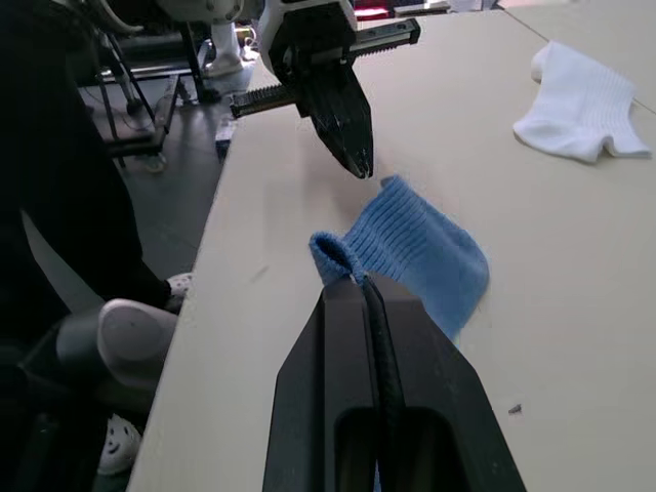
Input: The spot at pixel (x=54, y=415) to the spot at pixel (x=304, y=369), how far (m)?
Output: Just about 0.311 metres.
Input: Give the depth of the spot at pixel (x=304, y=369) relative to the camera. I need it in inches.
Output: Somewhere near 2.6 inches.
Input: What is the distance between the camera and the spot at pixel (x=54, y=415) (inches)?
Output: 11.3 inches, roughly.
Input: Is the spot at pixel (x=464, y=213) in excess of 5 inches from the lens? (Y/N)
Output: Y
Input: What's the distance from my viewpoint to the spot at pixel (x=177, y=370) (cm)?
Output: Looks like 20.1 centimetres.
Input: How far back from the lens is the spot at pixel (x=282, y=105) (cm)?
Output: Somewhere near 25.9 centimetres.
